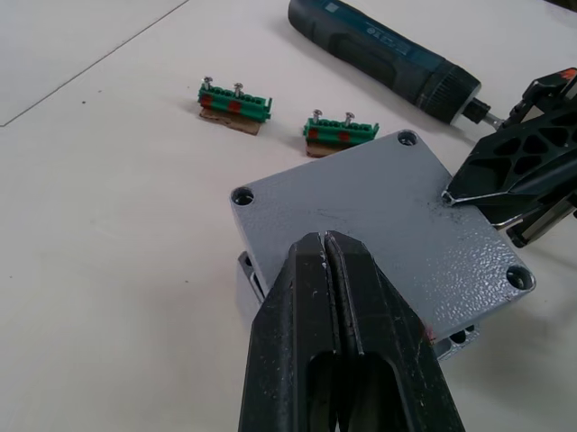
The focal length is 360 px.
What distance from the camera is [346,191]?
124 millimetres

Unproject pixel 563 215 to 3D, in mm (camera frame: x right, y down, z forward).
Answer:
(125, 0, 160)

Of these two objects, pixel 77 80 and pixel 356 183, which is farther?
pixel 77 80

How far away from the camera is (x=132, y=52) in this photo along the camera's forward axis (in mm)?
261

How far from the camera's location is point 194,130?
22.9 centimetres

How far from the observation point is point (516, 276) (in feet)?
0.36

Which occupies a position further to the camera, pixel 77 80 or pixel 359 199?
pixel 77 80

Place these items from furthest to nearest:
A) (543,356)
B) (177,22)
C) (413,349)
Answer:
(177,22), (543,356), (413,349)

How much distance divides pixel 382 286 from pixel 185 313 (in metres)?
0.12

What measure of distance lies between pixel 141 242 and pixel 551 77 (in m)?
0.21

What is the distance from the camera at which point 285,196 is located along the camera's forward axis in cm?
12.3

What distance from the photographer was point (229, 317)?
165mm

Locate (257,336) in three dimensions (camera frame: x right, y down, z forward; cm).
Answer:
(-0.6, 2.2, 6.3)

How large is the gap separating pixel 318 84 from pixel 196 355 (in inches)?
8.44

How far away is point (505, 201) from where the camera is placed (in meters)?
0.13

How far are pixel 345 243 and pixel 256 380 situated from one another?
0.141ft

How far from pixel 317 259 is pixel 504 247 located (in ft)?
0.23

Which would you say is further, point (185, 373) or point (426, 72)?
point (426, 72)

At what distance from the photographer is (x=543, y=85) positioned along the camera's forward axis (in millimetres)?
155

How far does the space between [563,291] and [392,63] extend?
7.46 inches

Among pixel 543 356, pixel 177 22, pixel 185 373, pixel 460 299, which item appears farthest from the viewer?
pixel 177 22

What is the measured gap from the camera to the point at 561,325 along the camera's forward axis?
0.643 ft

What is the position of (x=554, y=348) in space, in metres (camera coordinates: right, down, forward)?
(0.141, 0.072, 0.187)
